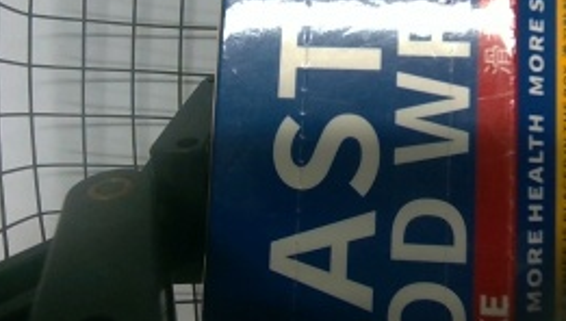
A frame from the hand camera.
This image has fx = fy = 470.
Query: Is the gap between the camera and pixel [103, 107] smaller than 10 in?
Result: yes
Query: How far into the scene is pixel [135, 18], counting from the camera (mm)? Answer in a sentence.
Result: Measured from the camera, pixel [135, 18] is 139 mm away.
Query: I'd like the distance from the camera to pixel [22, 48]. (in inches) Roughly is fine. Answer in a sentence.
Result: The depth of pixel [22, 48] is 6 in.
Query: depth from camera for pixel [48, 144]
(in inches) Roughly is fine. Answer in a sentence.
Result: In this image, the depth of pixel [48, 144] is roughly 6 in.
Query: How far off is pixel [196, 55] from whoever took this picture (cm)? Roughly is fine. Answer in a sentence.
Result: Pixel [196, 55] appears at a camera distance of 14 cm.
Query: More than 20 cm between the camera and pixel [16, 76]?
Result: no
